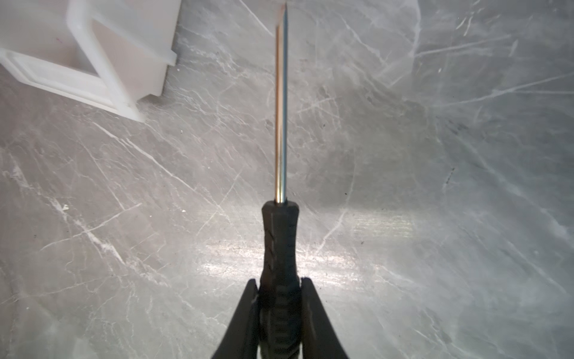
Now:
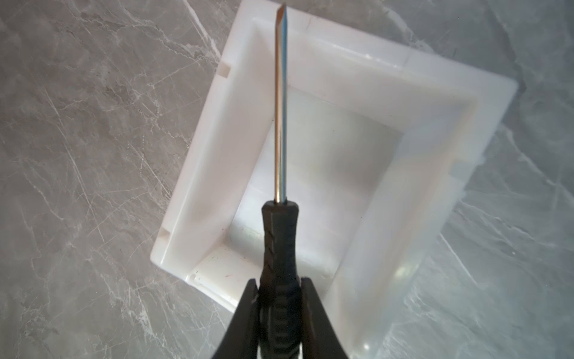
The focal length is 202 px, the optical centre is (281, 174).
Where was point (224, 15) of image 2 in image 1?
out of view
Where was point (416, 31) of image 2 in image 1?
out of view
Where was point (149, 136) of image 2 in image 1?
out of view
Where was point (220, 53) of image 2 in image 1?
out of view
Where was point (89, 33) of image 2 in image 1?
out of view
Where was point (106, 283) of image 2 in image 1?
out of view
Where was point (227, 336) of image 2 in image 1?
on the gripper
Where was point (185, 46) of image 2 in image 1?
out of view
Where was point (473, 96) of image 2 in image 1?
out of view
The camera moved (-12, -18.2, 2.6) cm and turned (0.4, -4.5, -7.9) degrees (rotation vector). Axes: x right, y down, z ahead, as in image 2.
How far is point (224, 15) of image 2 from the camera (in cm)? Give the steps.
Same point in image 1: out of view, so can't triangulate
Estimated depth ≈ 18.5 cm
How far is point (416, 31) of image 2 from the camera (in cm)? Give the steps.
Same point in image 1: out of view, so can't triangulate
Estimated depth ≈ 15.0 cm
